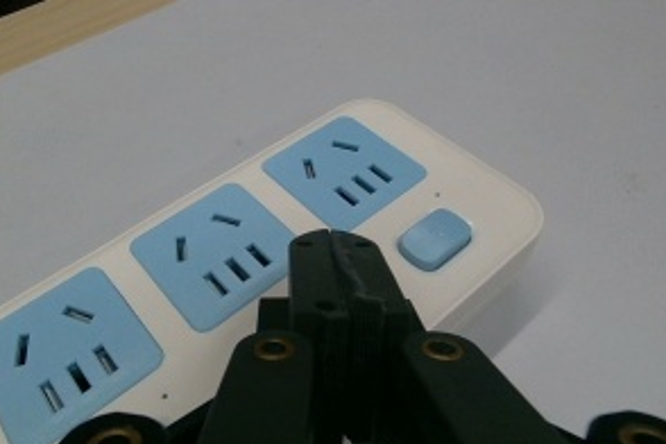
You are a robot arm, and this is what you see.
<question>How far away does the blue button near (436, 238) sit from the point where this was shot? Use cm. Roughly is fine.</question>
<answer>12</answer>
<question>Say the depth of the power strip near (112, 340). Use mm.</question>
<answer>108</answer>
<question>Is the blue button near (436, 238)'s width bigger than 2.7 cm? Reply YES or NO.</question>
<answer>NO</answer>
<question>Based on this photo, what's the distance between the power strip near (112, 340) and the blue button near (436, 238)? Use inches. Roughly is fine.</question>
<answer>3</answer>
